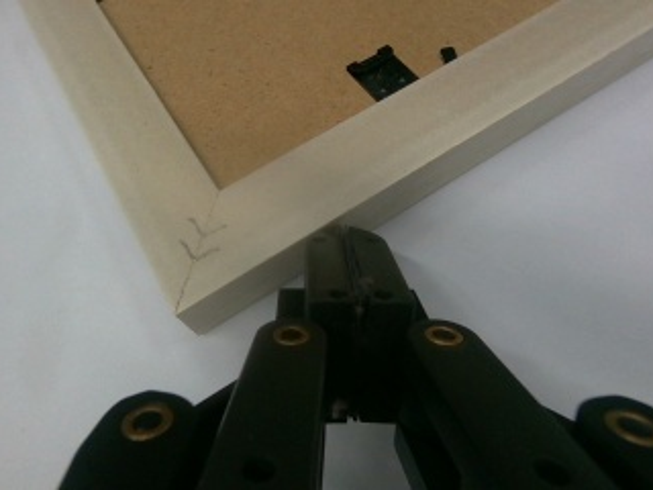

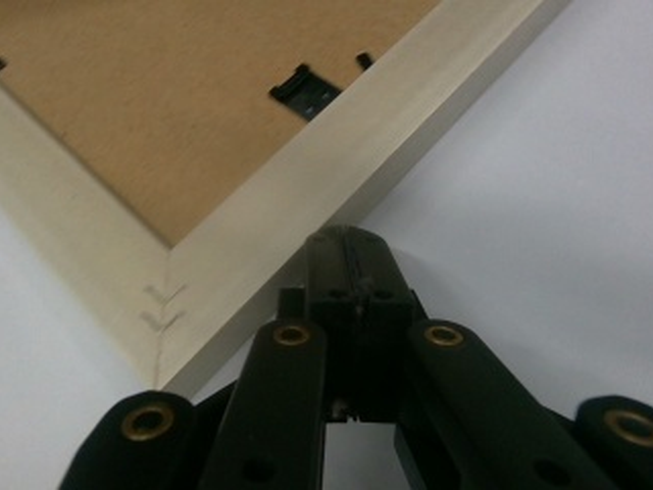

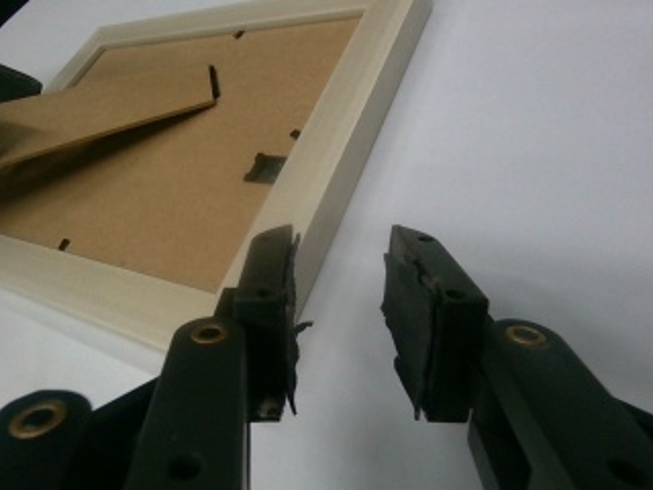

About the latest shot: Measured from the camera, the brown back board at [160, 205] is 7.7 inches away.
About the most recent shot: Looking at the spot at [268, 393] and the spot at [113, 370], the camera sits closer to the spot at [268, 393].
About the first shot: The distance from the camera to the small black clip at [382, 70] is 6.1 inches.
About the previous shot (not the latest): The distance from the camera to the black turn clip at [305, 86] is 5.8 inches.
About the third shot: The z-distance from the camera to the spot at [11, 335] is 7.9 inches.
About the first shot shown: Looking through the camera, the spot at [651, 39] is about 5.2 inches away.
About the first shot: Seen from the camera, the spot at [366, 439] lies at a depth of 3.3 inches.
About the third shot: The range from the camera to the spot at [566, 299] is 5.1 inches.
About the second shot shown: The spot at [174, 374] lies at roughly 3.5 inches from the camera.
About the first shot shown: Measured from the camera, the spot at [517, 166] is 5.2 inches away.
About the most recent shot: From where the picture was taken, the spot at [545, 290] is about 5.2 inches away.
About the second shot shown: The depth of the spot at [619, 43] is 5.7 inches.
